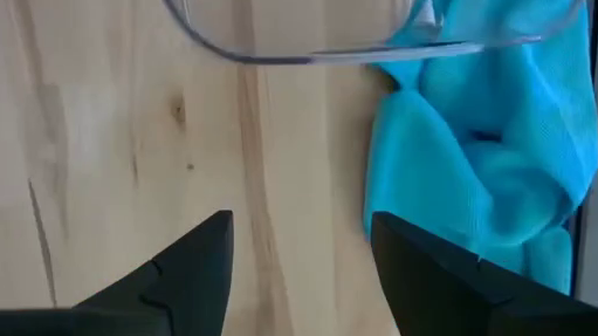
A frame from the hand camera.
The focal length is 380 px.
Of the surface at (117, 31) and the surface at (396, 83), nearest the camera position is the surface at (117, 31).
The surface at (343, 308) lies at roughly 273mm from the camera.
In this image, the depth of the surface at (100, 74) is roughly 198mm.
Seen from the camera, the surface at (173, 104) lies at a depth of 213mm.
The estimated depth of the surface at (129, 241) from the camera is 219mm.
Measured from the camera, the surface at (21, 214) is 199mm away.
